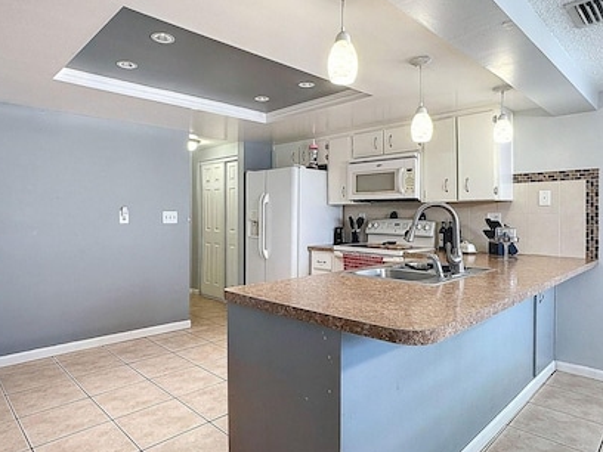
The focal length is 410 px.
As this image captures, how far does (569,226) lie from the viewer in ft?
10.7

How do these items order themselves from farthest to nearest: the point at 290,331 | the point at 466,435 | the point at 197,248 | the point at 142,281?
the point at 197,248, the point at 142,281, the point at 466,435, the point at 290,331

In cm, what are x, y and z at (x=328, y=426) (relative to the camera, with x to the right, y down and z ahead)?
(8, 64, 135)

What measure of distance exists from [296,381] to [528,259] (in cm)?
238

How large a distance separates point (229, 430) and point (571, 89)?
2740 mm

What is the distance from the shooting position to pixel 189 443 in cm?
219

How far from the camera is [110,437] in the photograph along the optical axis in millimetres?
2233

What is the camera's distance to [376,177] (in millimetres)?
4087

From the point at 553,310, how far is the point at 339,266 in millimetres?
1798

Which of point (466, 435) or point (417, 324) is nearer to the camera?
point (417, 324)

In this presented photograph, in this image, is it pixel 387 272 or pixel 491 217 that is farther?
pixel 491 217

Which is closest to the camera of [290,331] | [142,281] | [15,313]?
[290,331]

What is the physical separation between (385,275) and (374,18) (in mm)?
1304

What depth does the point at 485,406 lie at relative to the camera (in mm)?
2255

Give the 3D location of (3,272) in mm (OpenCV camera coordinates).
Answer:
(-2354, 364, 3184)

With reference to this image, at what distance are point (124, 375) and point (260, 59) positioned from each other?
2.47 m

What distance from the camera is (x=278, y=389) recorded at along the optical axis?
4.98ft

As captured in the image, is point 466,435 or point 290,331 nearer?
point 290,331

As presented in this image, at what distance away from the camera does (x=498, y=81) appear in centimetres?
279

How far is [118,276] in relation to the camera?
12.6ft

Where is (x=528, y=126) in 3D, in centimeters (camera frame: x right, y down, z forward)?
(186, -83, 344)

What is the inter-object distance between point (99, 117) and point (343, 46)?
2.89 metres

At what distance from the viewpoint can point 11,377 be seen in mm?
3006
